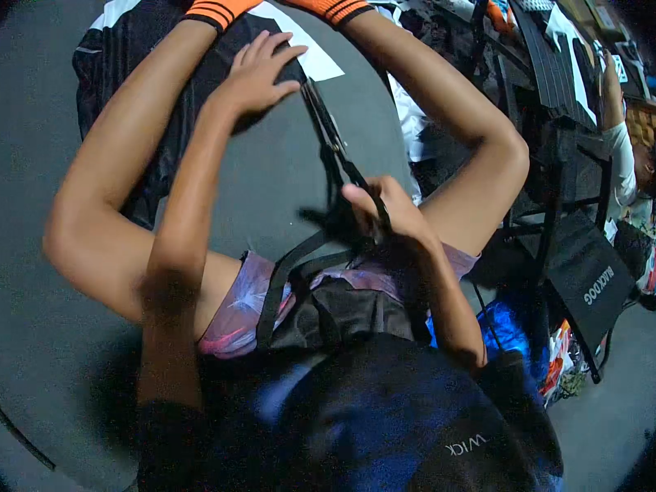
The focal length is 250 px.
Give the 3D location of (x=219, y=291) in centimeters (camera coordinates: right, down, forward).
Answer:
(-14.4, 6.1, 31.0)

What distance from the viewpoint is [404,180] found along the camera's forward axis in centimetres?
40.1

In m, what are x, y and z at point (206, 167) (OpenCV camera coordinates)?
(-0.122, -0.080, 0.227)

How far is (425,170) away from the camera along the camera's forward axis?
71.1 cm

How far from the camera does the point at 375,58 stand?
0.308 m

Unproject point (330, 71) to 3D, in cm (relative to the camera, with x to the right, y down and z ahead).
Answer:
(0.8, -25.6, 30.5)

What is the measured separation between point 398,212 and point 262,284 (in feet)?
0.698

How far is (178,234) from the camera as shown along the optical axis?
0.221 m

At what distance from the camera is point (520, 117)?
419 millimetres

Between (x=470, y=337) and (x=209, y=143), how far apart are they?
40.6 cm

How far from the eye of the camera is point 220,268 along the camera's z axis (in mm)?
342

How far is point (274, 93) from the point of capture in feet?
0.895

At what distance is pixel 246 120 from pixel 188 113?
8.9 cm

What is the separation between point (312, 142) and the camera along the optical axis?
341mm

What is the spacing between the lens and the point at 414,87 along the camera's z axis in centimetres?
31.4
